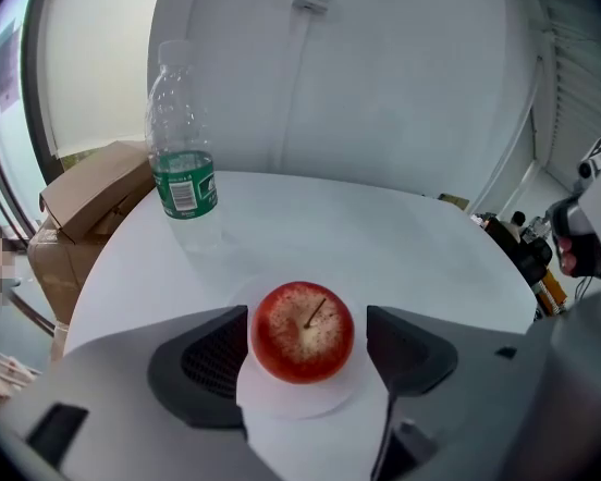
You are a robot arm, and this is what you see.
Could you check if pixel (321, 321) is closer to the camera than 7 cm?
no
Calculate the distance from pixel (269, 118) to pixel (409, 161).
58.4 cm
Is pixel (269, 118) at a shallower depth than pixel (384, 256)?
no
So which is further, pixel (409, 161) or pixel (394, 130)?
pixel (409, 161)
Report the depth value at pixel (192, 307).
15.6 cm
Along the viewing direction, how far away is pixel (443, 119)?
44.7 cm
